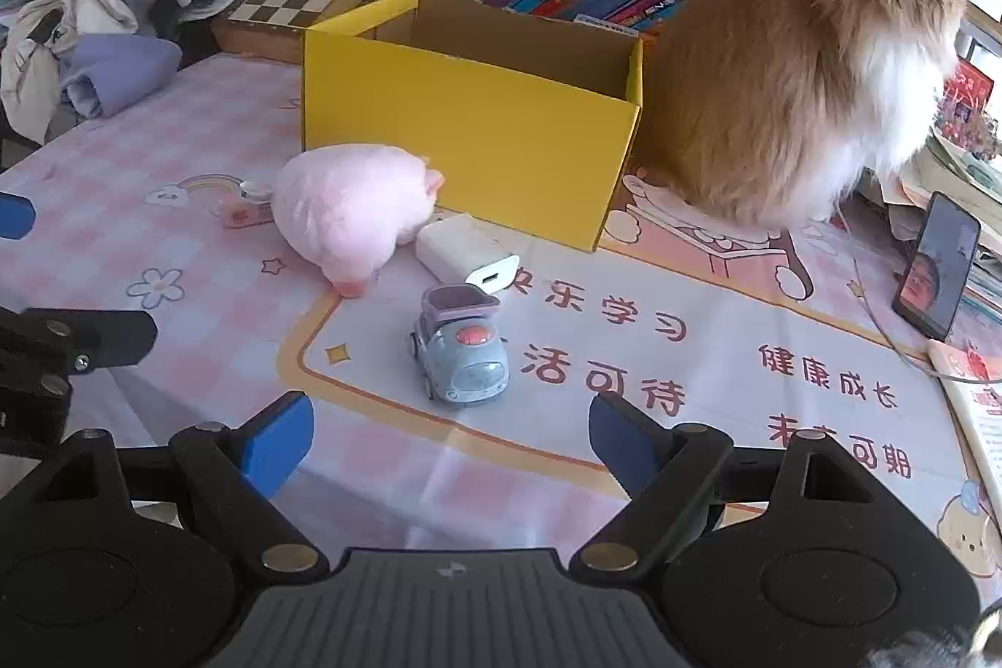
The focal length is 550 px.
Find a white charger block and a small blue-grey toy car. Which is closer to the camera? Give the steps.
White charger block: at (452, 247), depth ≈ 32.7 cm
Small blue-grey toy car: at (460, 352), depth ≈ 25.1 cm
Compare the depths: 25.1 < 32.7
Closer: small blue-grey toy car
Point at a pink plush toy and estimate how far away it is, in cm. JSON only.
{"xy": [347, 204], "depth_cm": 28.8}
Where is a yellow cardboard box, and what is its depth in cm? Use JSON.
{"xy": [525, 109], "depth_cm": 33.1}
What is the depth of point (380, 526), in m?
0.219
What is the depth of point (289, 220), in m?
0.296
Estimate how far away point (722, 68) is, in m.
0.414
